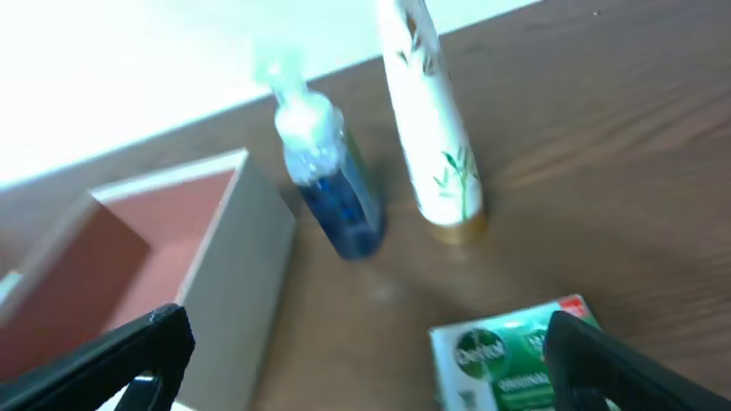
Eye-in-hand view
If the jaws kept going straight ahead, would they pass within 0.05 metres of the soap box seen at column 488, row 348?
=> No.
What distance along the pointing axis separates the jaws from the soap box seen at column 488, row 348? Report lengths in m.
=> 0.078 metres.
